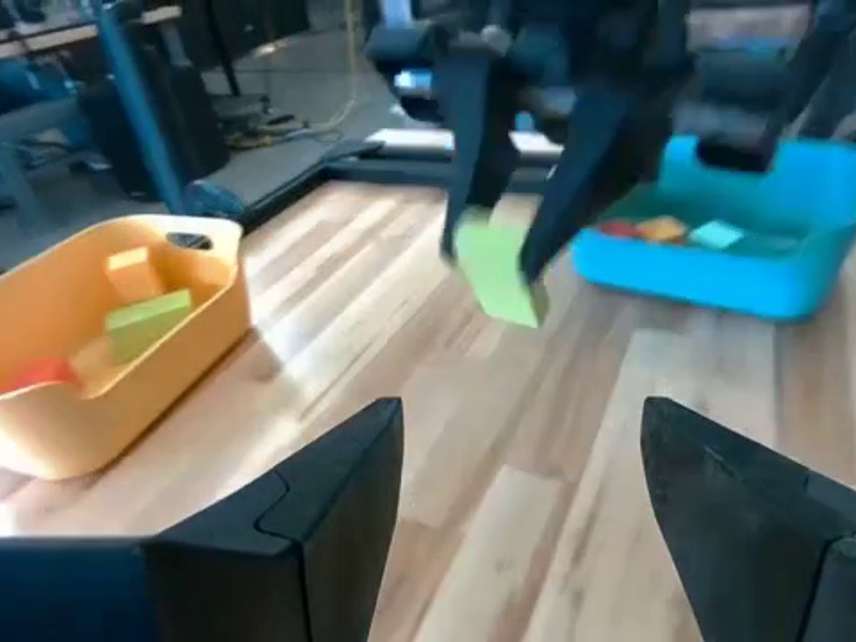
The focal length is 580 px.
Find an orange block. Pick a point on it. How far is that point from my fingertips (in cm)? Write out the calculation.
Where the fingertips would meet: pixel (529, 426), depth ≈ 11.0 cm
Orange block: pixel (129, 268), depth ≈ 43.0 cm
Ahead = object depth - fingertip depth = 43.0 - 11.0 = 32.0 cm
Right of the fingertips ≈ -27.0 cm
Down from the fingertips ≈ -6.2 cm
Distance = sqrt(ahead^2 + right^2 + down^2) = sqrt(32.0^2 + (-27.0)^2 + (-6.2)^2) = 42.3 cm
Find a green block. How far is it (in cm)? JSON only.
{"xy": [485, 241], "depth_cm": 22.8}
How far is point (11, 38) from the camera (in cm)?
264.7
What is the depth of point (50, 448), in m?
0.320
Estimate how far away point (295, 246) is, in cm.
57.0
